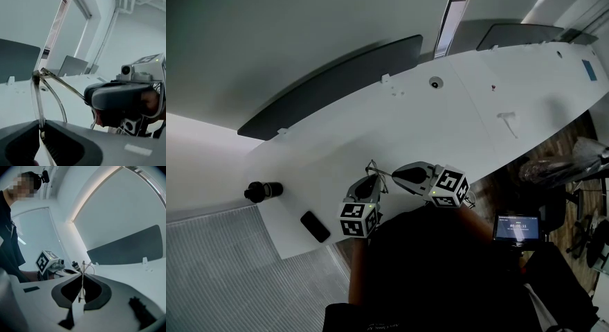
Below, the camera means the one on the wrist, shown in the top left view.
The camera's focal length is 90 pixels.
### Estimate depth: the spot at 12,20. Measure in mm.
388 millimetres.

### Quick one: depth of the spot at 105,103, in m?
0.119 metres.

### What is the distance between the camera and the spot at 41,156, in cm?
22.2 centimetres.

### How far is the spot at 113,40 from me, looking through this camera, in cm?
245.5 centimetres.

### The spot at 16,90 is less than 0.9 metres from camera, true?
Yep.

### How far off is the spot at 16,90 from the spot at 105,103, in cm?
47.7 centimetres.

